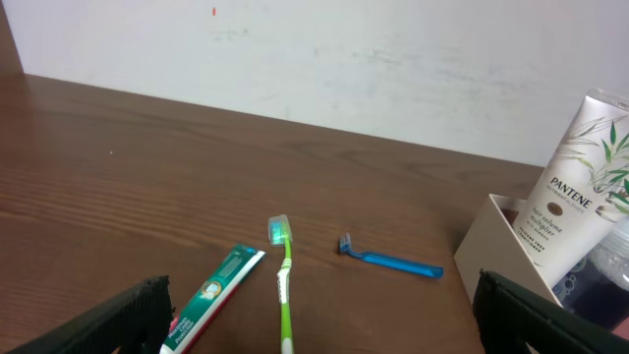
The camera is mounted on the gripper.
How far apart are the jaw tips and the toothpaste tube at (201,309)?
18.3 centimeters
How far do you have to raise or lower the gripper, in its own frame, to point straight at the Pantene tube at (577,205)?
down: 4.5 centimeters
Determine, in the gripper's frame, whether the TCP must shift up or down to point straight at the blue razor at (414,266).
down
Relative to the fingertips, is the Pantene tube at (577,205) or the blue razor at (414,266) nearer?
the Pantene tube
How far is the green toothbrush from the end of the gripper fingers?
24.3 centimeters
